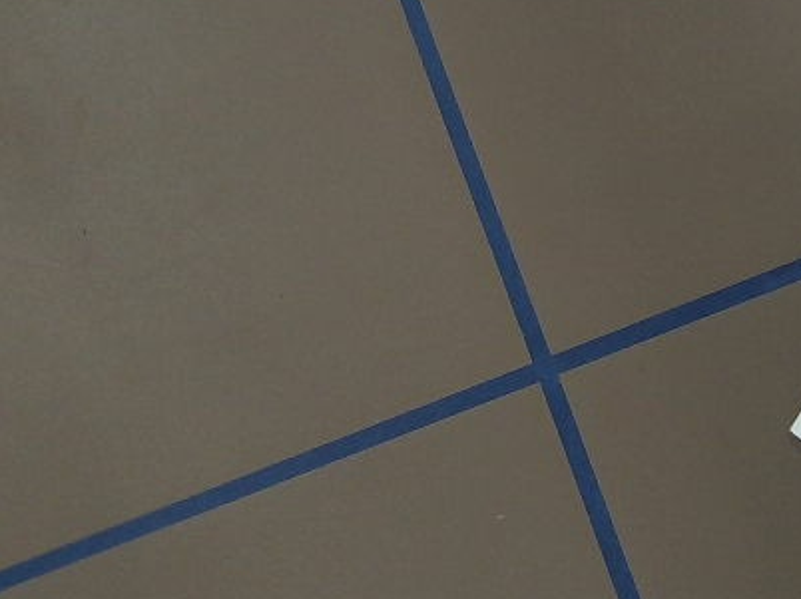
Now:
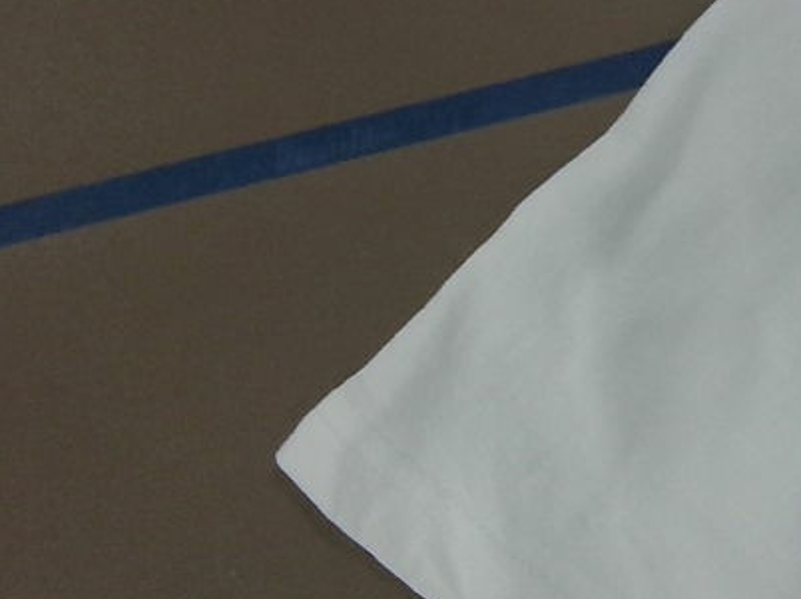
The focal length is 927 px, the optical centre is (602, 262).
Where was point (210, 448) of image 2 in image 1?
[757, 429]
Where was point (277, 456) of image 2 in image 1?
[791, 428]
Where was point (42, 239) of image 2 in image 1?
[657, 337]
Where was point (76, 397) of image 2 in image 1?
[688, 411]
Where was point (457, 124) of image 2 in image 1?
out of view
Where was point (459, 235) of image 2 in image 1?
out of view
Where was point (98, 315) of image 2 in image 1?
[691, 371]
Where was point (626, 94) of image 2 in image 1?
out of view
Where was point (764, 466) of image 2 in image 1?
out of view
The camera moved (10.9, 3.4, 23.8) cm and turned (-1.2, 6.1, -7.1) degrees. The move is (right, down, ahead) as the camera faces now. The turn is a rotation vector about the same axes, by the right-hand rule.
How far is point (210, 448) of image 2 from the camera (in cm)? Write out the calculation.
Match in image 1: (757, 429)
Lens distortion: small
Corrected for the turn = (757, 429) rotated by (1.2, -6.1, 7.1) degrees = (637, 419)
Parallax in x = 637 - 210 = 427 px
Pixels from centre = 637 - 602 = 35 px
Depth = (focal length * move right - pixels from centre * move ahead) / parallax = (927 * 10.9 - 35 * 23.8) / 427 = (10104.3 - 833) / 427 = 9271.3 / 427 = 21.7 cm
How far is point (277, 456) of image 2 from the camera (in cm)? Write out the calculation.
Match in image 1: (791, 428)
Lens distortion: small
Corrected for the turn = (791, 428) rotated by (1.2, -6.1, 7.1) degrees = (670, 421)
Parallax in x = 670 - 277 = 393 px
Pixels from centre = 670 - 602 = 68 px
Depth = (focal length * move right - pixels from centre * move ahead) / parallax = (927 * 10.9 - 68 * 23.8) / 393 = (10104.3 - 1618.4) / 393 = 8485.9 / 393 = 21.6 cm
